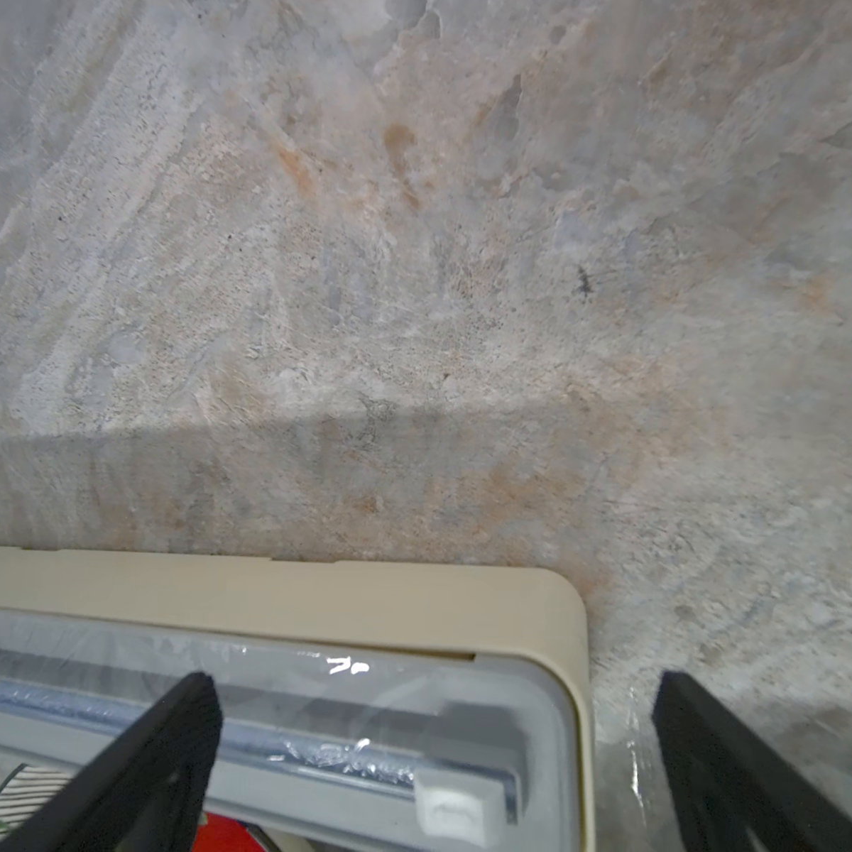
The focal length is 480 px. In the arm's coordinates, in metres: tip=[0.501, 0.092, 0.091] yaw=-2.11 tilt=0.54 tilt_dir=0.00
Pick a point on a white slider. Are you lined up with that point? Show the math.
White slider: pixel (452, 807)
Going straight down, the gripper lands at: (466, 666)
Offset right in the image ~ -0.001 m
Offset up in the image ~ -0.025 m
Image right, in the arm's axes = (cos(yaw), sin(yaw)) = (cos(-2.11), sin(-2.11)) = (-0.513, -0.858)
Image up, in the arm's axes = (-sin(yaw), cos(yaw)) = (0.858, -0.513)
Move = offset right * image right + offset up * image up = -0.001 * (-0.513, -0.858) + (-0.025) * (0.858, -0.513) = (-0.021, 0.014) m
Goal = tip + move = (0.501, 0.092) + (-0.021, 0.014) = (0.480, 0.106) m
Length of the move = sqrt((-0.021)**2 + 0.014**2) = 0.025 m
Lined up (within 0.02 m)? 0.025 >= 0.02, so no
